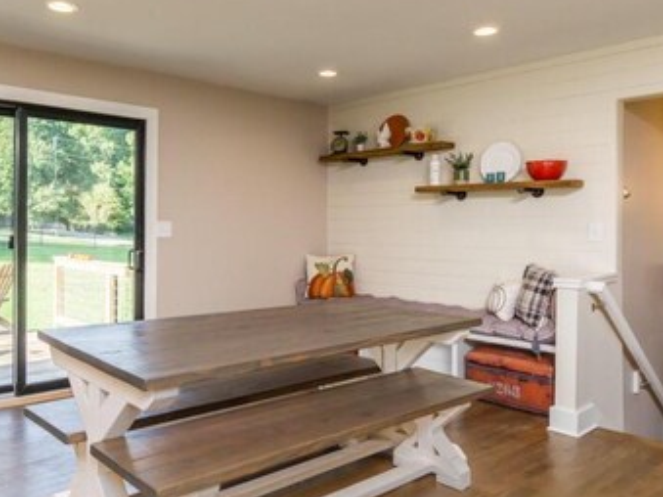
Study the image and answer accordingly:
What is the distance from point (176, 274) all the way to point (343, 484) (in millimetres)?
2370

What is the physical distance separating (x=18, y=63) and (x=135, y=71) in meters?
0.86

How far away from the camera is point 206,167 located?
4.82 metres

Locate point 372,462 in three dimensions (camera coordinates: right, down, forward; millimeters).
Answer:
(194, 1076, 3094)

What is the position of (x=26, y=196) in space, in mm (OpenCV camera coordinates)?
(-2030, -345, 3804)

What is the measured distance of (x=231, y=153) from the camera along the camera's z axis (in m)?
5.00

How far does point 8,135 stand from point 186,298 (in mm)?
1766

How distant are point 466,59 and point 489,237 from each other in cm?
134

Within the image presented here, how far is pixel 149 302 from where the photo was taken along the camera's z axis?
4466 millimetres

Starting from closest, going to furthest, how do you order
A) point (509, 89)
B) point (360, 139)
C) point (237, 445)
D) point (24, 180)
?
point (237, 445)
point (24, 180)
point (509, 89)
point (360, 139)

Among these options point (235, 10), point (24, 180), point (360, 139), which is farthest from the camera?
point (360, 139)

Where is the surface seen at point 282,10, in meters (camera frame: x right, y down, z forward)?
(-0.27, -1.29, 3.22)

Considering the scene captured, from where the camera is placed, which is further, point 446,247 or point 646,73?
point 446,247

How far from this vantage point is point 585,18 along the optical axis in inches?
136

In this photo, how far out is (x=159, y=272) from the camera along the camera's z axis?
14.8 feet

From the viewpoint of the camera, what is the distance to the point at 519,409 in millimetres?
4074

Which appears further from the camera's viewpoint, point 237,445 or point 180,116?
point 180,116

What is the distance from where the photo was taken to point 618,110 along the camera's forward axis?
407 cm

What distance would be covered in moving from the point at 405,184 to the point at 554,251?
1.39 m

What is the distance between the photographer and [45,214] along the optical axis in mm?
3938

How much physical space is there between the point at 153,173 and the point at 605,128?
3.16 meters

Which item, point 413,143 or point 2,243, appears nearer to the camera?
point 2,243

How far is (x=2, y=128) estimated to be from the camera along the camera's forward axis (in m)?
3.73
